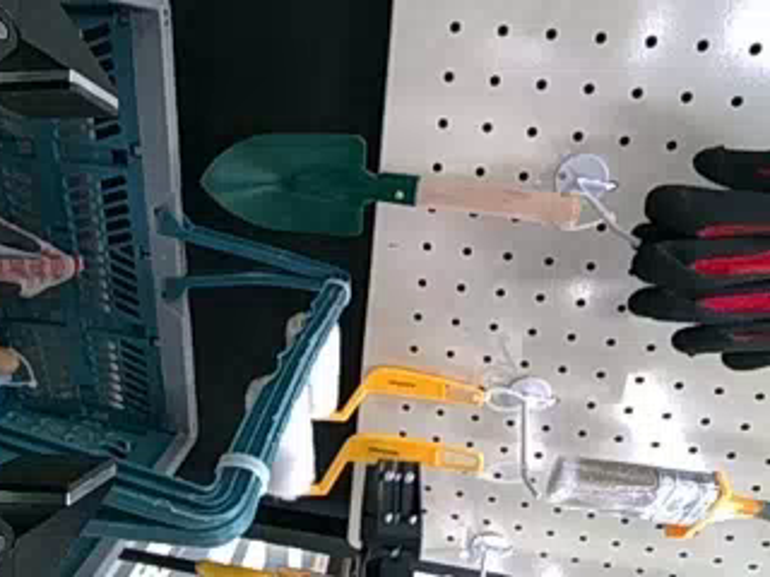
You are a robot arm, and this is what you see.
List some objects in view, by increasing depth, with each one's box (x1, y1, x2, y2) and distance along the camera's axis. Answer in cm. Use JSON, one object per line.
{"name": "green garden trowel", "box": [202, 135, 580, 236], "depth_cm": 30.4}
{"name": "metal pegboard hook", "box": [556, 154, 638, 248], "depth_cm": 34.1}
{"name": "yellow paint roller frame", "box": [310, 433, 484, 498], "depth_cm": 35.7}
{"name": "metal pegboard hook", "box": [486, 375, 558, 498], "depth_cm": 41.3}
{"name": "yellow paint roller frame", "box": [322, 368, 486, 423], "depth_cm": 42.1}
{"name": "metal pegboard hook", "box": [467, 531, 513, 577], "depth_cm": 49.1}

